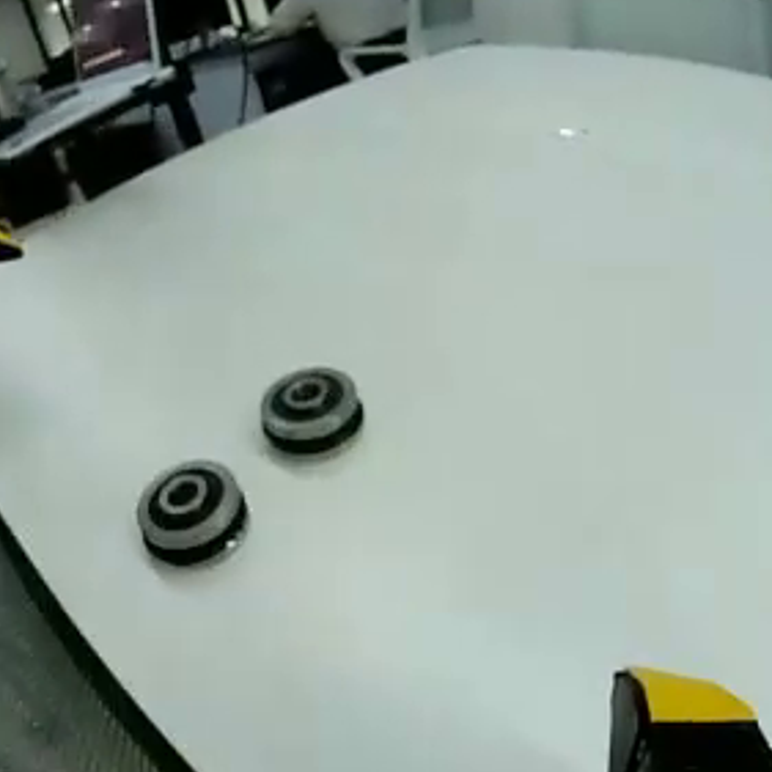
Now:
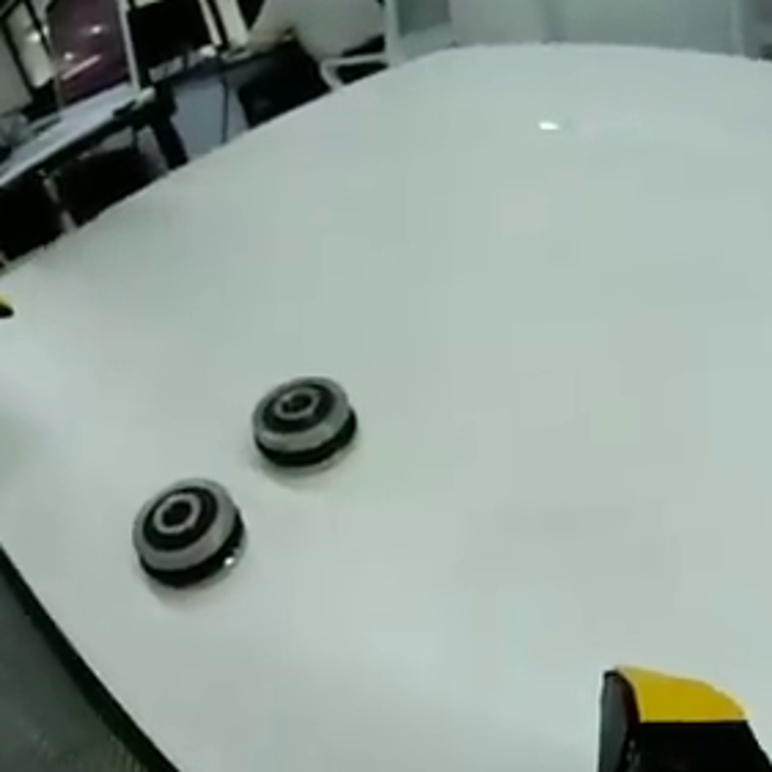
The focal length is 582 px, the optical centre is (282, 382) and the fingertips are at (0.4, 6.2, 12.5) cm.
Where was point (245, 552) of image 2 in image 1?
[248, 536]
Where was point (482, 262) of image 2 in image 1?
[499, 265]
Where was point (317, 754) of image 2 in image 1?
[312, 754]
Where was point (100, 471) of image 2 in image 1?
[104, 450]
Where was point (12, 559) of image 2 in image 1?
[12, 529]
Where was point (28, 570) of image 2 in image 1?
[28, 542]
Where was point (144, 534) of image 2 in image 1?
[148, 512]
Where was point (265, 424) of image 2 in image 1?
[273, 411]
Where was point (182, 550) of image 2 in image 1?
[186, 531]
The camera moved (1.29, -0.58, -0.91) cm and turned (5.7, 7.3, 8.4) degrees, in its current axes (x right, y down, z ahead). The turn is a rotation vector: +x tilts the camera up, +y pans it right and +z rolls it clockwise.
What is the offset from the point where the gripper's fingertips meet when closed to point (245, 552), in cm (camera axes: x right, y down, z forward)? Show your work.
In image 1: (248, 536)
Lens distortion: too large to triangulate
Depth by eye ≈ 21.8 cm
Right of the camera ≈ -1.5 cm
Down from the camera ≈ 6.6 cm
Offset = (right, down, depth) - fingertips = (-1.5, 6.6, 21.8) - (0.4, 6.2, 12.5) = (-1.9, 0.4, 9.3) cm
Is that point where the fingertips would close? no
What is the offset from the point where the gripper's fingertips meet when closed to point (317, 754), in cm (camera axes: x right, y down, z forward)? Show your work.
In image 1: (312, 754)
Lens distortion: too large to triangulate
Depth by eye ≈ 15.0 cm
Right of the camera ≈ 1.0 cm
Down from the camera ≈ 11.2 cm
Offset = (right, down, depth) - fingertips = (1.0, 11.2, 15.0) - (0.4, 6.2, 12.5) = (0.6, 5.0, 2.5) cm
Is that point where the fingertips would close? no
